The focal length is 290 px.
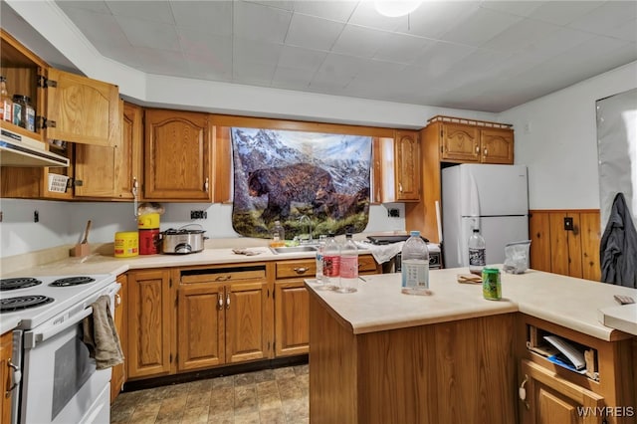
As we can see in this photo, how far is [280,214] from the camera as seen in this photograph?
119 inches

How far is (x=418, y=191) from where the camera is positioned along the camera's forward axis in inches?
129

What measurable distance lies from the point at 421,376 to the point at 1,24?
8.03 ft

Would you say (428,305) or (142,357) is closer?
(428,305)

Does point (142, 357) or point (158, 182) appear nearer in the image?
point (142, 357)

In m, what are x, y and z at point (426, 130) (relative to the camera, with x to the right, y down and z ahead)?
(1.21, -0.91, 3.20)

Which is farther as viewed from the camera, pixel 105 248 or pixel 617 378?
pixel 105 248

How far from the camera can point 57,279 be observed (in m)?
1.60

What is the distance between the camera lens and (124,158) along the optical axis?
90.7 inches

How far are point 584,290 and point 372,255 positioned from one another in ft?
4.96

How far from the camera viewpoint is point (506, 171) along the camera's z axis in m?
2.98

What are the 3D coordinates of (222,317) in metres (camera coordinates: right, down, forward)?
(-0.74, 0.81, 2.22)

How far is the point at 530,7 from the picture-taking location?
1680mm

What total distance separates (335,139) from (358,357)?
2.60 meters

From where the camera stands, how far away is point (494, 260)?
2891mm

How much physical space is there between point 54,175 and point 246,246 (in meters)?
1.55

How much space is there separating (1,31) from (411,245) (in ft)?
7.43

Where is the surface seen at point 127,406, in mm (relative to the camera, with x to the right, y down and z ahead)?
(-1273, 1299, 1913)

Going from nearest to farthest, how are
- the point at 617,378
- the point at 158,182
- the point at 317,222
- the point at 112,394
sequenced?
the point at 617,378, the point at 112,394, the point at 158,182, the point at 317,222

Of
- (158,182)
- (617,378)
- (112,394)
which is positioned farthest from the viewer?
(158,182)

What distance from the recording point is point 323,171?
10.4 ft

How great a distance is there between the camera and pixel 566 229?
274 centimetres

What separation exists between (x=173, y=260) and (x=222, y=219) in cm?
78
